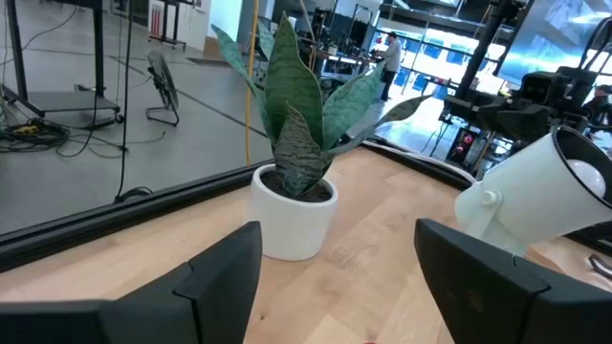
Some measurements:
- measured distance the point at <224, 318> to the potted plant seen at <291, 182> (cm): 25
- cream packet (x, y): cream packet not visible
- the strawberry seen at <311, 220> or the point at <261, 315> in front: strawberry not found
